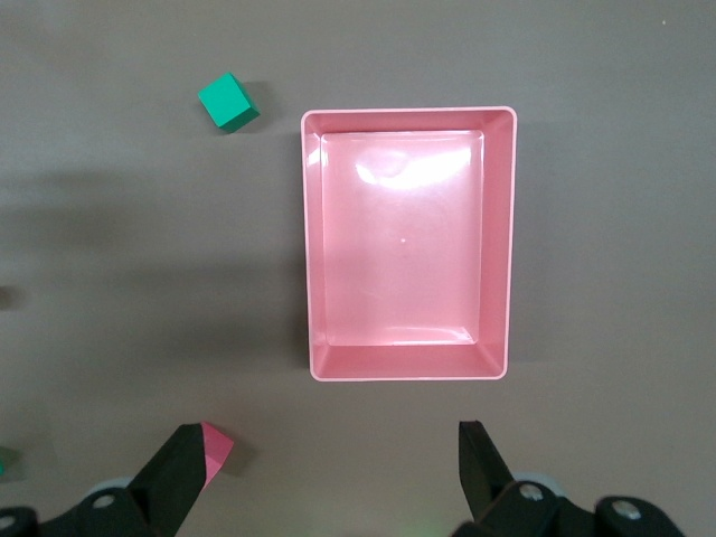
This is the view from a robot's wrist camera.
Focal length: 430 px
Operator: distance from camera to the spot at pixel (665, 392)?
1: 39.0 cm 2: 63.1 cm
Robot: 2: 63.1 cm
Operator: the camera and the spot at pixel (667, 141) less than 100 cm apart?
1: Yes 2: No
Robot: 1: Yes
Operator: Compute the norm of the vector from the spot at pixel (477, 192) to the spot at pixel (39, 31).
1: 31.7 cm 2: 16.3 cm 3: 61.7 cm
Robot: 3: 61.7 cm
